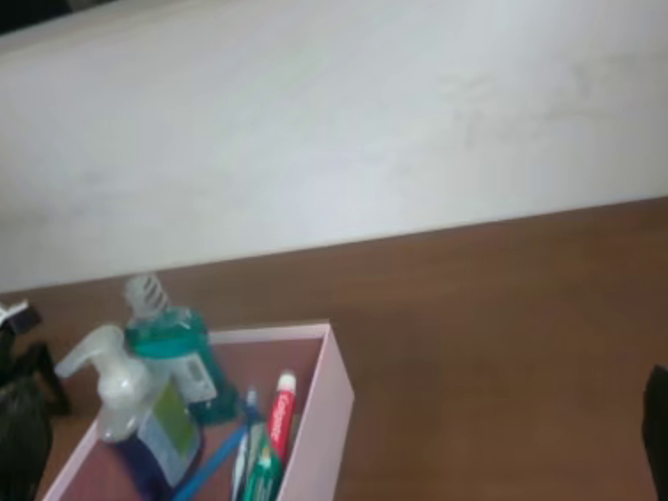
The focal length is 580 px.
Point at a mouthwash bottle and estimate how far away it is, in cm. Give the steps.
Position in the image: (169, 335)
Edges: (158, 370), (205, 327)
Size in the image = sqrt((205 - 158)^2 + (370 - 327)^2) = 64 px
Physical size ≈ 5.8 cm
Distance from the camera = focal length * physical size / size in the image = 580 * 5.8 / 64 = 52.6 cm
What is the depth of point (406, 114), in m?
0.718
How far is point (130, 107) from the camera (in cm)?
77.9
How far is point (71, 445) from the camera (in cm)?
59.7
